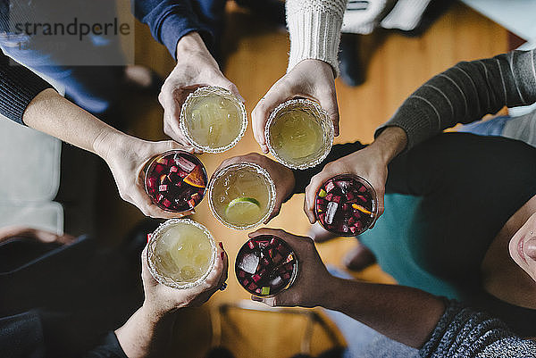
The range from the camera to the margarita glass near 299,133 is 28.7 inches.
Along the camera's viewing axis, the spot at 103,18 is 32.6 inches out.
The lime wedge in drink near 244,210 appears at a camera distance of 28.6 inches.
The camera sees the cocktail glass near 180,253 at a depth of 28.3 inches.
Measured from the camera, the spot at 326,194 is 27.8 inches away.
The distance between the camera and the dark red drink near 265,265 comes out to 27.9 inches.
